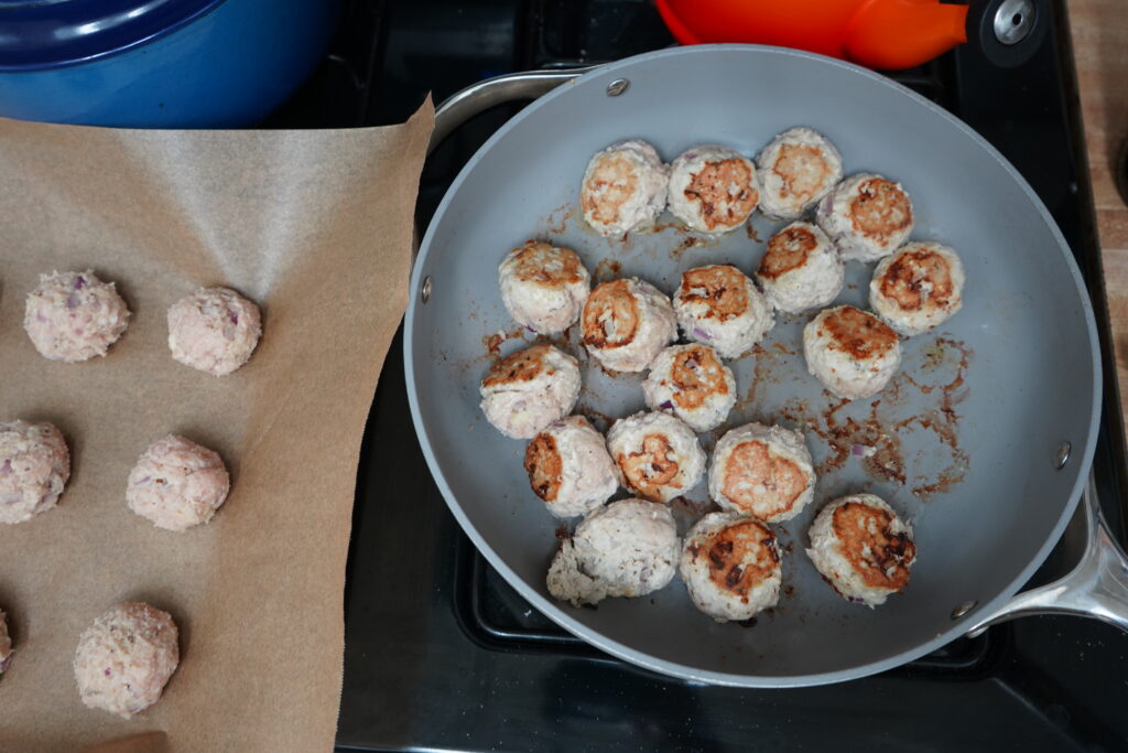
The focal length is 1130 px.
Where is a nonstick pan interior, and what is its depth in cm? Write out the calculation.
Position in the image: (924, 425)
Opposite edges: (438, 216), (1076, 486)
Size in the image = √((1076 − 438)² + (486 − 216)²) = 693 px
True size ≈ 30.5 cm
Depth = focal length × true size ÷ size in the image = 1130 × 30.5 ÷ 693 = 49.7 cm
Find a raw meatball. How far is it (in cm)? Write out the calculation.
Position in the image: (616, 554)
Opposite edges: (549, 587), (675, 525)
Size in the image = √((675 − 549)² + (587 − 525)²) = 140 px
True size ≈ 5.9 cm
Depth = focal length × true size ÷ size in the image = 1130 × 5.9 ÷ 140 = 47.6 cm
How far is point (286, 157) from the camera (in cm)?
48.8
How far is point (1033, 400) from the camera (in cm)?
49.4
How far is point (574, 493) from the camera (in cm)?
47.3
